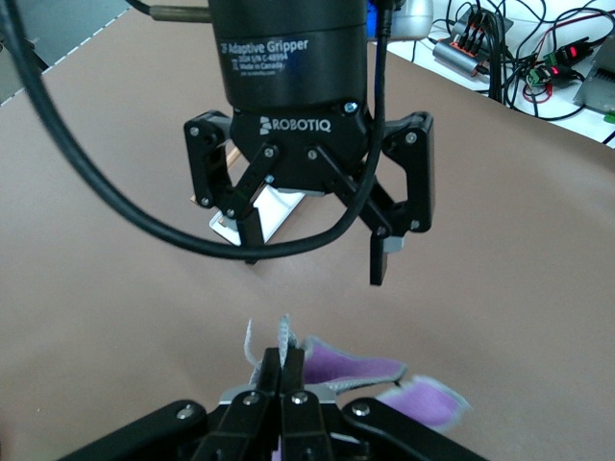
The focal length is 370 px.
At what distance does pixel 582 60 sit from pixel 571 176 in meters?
0.257

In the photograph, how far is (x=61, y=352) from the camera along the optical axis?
0.596 metres

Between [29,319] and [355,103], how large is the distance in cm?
70.5

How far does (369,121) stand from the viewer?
0.651ft

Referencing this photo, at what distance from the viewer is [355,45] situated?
0.575 ft

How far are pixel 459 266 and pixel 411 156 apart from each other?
0.396m

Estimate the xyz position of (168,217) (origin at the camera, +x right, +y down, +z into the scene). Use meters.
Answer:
(-0.256, -0.026, 0.673)

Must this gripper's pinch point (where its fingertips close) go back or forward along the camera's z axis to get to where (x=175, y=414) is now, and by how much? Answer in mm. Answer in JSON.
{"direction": "back", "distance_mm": 57}

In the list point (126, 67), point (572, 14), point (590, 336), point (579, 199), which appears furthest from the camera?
point (126, 67)

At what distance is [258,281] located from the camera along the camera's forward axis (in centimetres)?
59.4

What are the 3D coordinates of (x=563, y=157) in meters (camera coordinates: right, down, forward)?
(0.413, -0.122, 0.599)

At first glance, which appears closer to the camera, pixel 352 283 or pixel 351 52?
pixel 351 52

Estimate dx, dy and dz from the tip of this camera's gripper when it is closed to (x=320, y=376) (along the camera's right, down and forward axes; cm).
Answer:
(1.6, 1.0, 1.5)

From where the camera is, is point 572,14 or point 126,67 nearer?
point 572,14

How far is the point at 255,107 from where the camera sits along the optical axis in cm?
19.1

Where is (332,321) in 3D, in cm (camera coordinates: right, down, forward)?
(3.2, 13.2, 54.9)

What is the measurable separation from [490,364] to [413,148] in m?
0.407

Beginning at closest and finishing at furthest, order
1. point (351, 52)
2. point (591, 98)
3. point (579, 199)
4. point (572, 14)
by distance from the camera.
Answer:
point (351, 52)
point (579, 199)
point (591, 98)
point (572, 14)

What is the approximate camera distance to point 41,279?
2.174 feet

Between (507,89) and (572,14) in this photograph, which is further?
(572,14)

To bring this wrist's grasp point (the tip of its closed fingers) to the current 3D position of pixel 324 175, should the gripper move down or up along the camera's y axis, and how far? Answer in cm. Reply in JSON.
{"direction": "up", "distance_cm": 9.1}

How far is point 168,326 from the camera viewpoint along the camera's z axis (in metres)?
0.586

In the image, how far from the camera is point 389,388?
369 millimetres

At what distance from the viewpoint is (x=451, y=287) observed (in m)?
0.541

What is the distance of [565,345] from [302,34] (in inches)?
20.65

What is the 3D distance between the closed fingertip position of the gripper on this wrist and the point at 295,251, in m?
0.057

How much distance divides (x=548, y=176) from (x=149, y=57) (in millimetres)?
883
